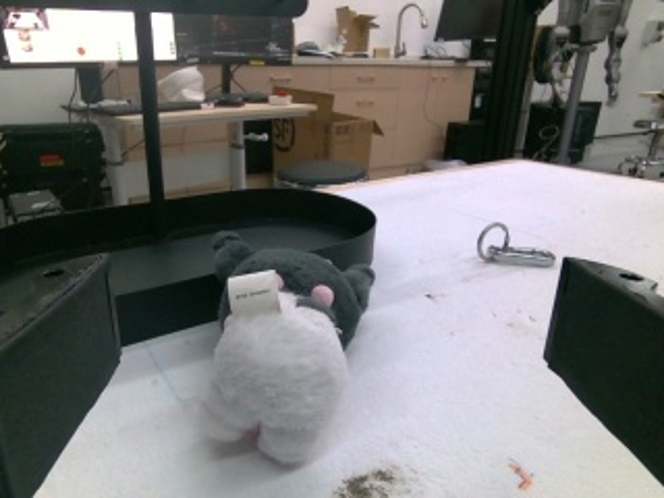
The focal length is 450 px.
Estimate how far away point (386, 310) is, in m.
0.272
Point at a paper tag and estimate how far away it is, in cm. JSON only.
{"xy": [254, 287], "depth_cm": 16.0}
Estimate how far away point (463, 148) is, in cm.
320.6
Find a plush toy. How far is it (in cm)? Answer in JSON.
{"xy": [272, 399], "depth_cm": 14.7}
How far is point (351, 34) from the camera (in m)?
3.042
